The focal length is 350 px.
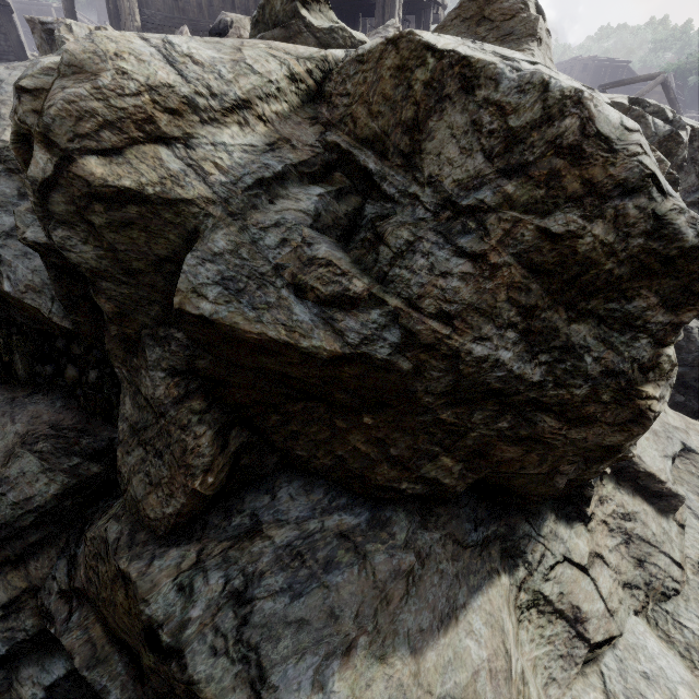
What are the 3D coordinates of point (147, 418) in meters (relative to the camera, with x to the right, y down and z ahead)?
(-1.76, 0.60, 3.04)

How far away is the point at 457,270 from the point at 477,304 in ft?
0.85

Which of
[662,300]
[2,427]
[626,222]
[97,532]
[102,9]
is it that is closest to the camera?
[626,222]

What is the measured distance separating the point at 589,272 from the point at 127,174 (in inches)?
118

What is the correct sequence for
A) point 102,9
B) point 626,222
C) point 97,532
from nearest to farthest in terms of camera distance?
point 626,222, point 97,532, point 102,9

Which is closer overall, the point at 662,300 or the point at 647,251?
the point at 647,251

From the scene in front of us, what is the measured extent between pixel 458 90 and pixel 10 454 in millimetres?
5216

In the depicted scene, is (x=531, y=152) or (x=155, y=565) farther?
(x=155, y=565)

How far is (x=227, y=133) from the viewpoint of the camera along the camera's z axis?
7.69ft

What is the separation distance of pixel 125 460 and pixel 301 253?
2519 mm

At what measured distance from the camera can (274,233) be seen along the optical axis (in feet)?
7.46

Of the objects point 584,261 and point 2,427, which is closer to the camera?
point 584,261

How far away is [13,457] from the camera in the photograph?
3.60 meters

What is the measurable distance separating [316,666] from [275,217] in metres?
3.01

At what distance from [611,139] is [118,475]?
15.2 feet

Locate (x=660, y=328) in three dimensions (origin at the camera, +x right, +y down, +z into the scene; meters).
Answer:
(2.25, -0.15, 2.53)

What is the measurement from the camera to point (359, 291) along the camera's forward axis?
2250 mm

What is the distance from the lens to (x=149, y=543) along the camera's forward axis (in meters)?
2.77

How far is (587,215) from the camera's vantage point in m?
2.11

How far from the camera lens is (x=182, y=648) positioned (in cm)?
237

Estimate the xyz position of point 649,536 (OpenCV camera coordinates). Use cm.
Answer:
(390, 243, 454)

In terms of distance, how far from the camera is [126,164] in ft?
7.26

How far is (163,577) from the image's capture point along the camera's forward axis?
8.41 ft
